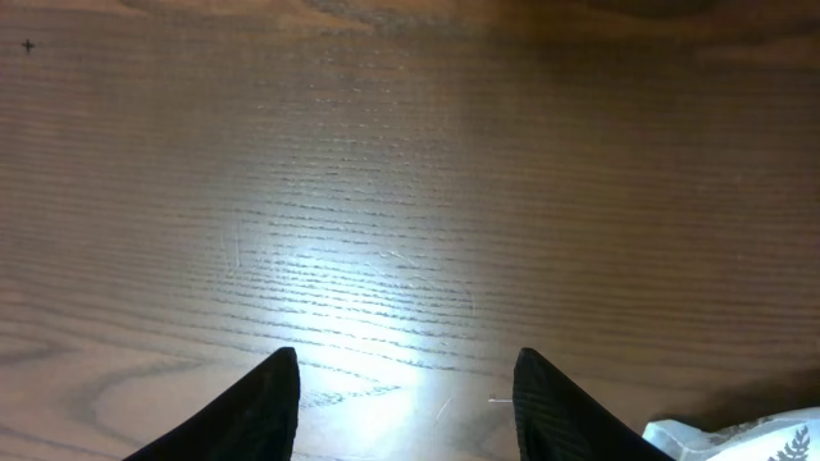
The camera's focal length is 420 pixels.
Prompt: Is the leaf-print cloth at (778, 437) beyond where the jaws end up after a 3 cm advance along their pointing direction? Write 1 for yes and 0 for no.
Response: 1

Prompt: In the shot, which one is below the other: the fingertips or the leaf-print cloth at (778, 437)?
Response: The leaf-print cloth at (778, 437).

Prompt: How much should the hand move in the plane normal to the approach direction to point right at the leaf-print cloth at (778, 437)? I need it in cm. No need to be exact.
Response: 18 cm to the right, then 11 cm down.

